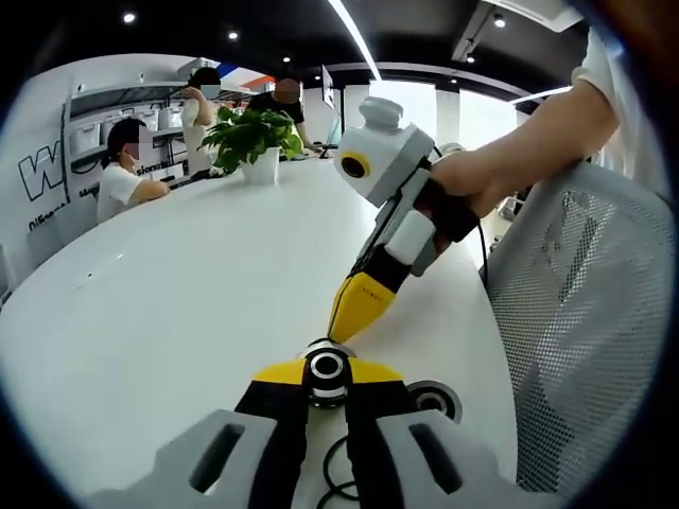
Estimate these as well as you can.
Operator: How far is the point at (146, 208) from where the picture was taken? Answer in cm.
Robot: 60.1
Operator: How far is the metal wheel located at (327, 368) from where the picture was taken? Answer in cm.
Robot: 12.5
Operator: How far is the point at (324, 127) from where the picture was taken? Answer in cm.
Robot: 481.0
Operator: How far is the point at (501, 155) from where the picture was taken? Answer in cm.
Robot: 13.9
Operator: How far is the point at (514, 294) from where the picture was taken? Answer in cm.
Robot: 17.6
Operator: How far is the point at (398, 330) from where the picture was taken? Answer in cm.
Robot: 16.9
